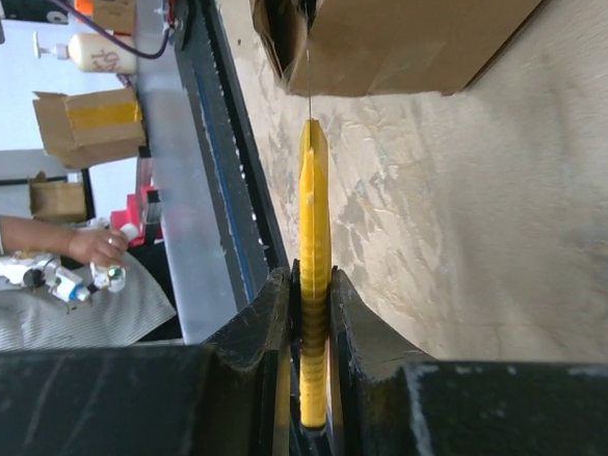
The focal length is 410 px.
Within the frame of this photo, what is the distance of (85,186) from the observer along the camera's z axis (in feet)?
7.57

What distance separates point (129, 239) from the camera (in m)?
1.03

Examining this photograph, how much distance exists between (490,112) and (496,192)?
29mm

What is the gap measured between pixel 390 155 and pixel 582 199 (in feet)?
0.30

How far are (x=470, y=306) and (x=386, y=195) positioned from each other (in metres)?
0.07

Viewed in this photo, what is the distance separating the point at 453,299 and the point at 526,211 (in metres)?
0.05

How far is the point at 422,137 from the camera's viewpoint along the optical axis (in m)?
0.17

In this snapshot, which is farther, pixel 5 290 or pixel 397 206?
pixel 5 290

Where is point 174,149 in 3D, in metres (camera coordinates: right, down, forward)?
(-0.206, -0.126, 0.655)

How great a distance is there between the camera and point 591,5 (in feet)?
0.36

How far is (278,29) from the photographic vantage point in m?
0.11

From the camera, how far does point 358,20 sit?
102 mm

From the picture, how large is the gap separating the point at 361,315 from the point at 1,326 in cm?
94.1

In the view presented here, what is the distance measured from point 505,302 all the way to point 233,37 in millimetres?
327

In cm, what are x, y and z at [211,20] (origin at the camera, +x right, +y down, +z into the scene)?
(-9.6, -21.6, 42.5)

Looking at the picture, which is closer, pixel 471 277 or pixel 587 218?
pixel 587 218

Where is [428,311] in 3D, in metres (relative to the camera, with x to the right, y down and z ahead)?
(0.058, 0.038, 0.187)

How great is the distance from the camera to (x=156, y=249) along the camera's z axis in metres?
1.03

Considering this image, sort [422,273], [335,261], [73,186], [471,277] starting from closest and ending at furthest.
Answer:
[471,277] → [422,273] → [335,261] → [73,186]

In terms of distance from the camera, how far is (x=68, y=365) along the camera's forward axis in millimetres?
34

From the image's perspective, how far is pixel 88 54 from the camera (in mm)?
846

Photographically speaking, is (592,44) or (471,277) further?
(471,277)

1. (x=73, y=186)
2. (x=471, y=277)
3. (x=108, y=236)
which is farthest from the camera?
(x=73, y=186)
